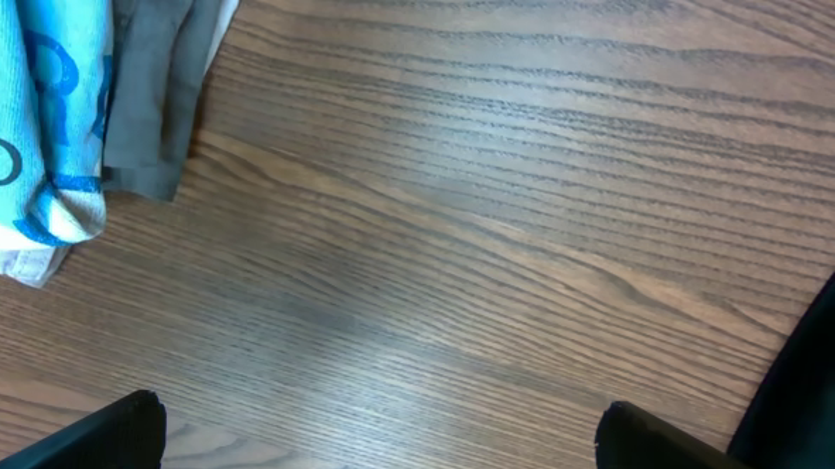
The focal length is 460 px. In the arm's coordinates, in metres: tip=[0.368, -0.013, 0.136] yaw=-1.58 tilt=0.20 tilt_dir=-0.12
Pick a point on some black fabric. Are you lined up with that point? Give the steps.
Black fabric: pixel (783, 442)
Spot straight below the gripper: (377, 250)
Error right in the picture ≈ 0.234 m
Error up in the picture ≈ -0.110 m
Picture right, in the arm's axes = (cos(yaw), sin(yaw)) = (cos(-1.58), sin(-1.58)) = (-0.009, -1.000)
Picture up, in the arm's axes = (-sin(yaw), cos(yaw)) = (1.000, -0.009)
Move = error right · picture right + error up · picture up = 0.234 · (-0.009, -1.000) + (-0.110) · (1.000, -0.009) = (-0.112, -0.233) m
New position = tip + move = (0.368, -0.013) + (-0.112, -0.233) = (0.256, -0.246) m
Length of the move = √((-0.112)² + (-0.233)²) = 0.259 m
Lined up (within 0.02 m)? 0.259 ≥ 0.02, so no
